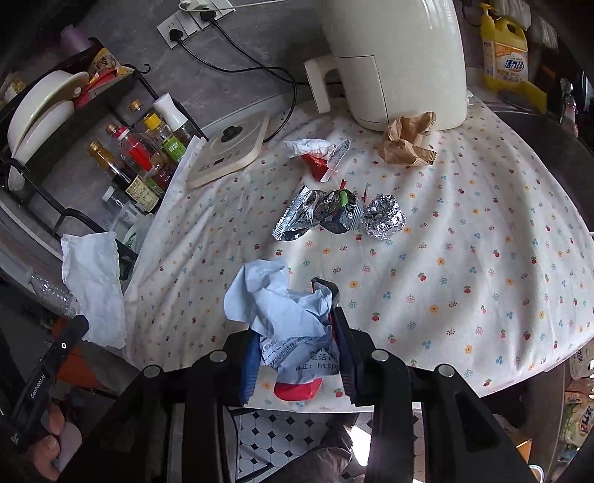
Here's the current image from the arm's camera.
Please compute the straight-line distance between the foil wrapper at (315,212) and the brown paper scrap at (407,139).
a) 8.4 cm
b) 4.0 cm
c) 17.4 cm
d) 36.2 cm
=> c
Please compute the straight-line distance between the kitchen tabletop at (482,259) and the red wrapper at (315,164).
a) 10.9 cm
b) 46.9 cm
c) 22.6 cm
d) 5.3 cm
=> c
Please compute the straight-line distance between pixel (400,350) and the crumpled blue paper wad at (282,308).
a) 17.6 cm
b) 24.8 cm
c) 8.9 cm
d) 12.5 cm
=> d
